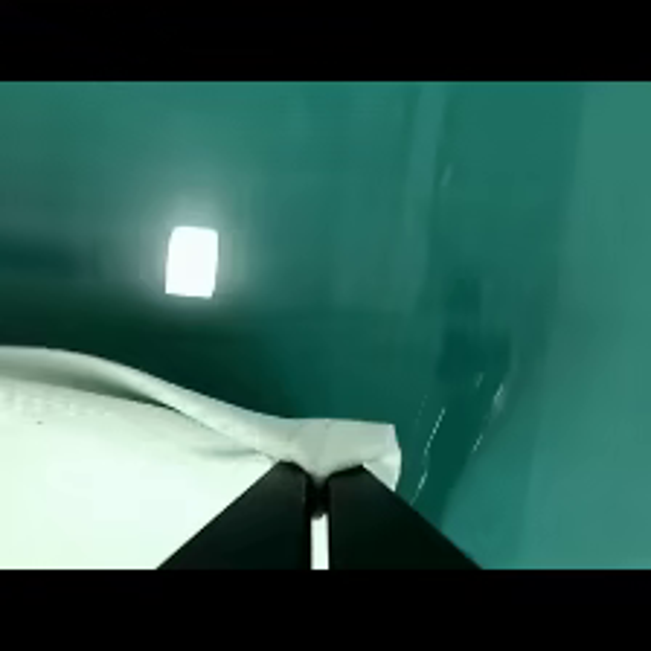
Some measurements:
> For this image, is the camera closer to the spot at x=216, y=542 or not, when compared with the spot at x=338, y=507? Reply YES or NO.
YES
